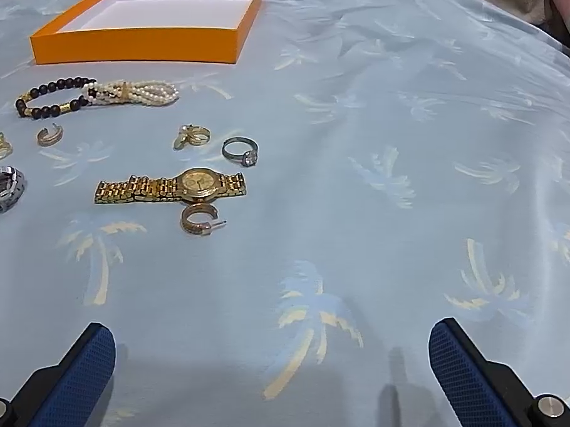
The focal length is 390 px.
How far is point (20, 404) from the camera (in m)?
0.066
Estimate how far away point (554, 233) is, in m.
0.192
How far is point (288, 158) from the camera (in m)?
0.220
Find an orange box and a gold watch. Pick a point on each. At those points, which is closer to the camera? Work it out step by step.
Orange box: pixel (185, 17), depth ≈ 39.4 cm
Gold watch: pixel (196, 184), depth ≈ 19.2 cm
Compare the depths: 19.2 < 39.4
Closer: gold watch
